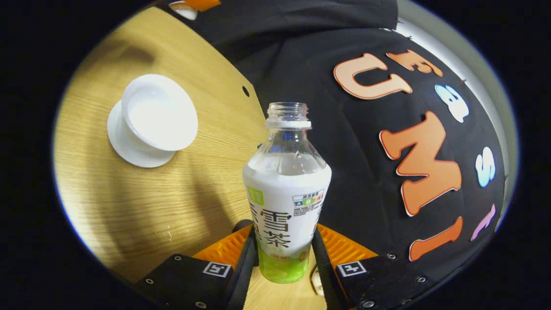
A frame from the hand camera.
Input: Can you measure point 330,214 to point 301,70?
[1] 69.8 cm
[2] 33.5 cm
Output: 1
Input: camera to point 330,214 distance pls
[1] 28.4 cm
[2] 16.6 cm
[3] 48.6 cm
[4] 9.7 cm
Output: 3
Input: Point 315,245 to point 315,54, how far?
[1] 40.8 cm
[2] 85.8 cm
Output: 2
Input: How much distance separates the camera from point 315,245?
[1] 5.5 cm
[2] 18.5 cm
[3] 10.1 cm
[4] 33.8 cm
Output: 3
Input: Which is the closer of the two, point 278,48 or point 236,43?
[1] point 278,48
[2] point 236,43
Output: 2
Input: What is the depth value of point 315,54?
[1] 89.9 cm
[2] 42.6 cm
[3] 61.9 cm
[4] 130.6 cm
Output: 3
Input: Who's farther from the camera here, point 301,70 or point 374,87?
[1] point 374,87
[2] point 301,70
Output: 2
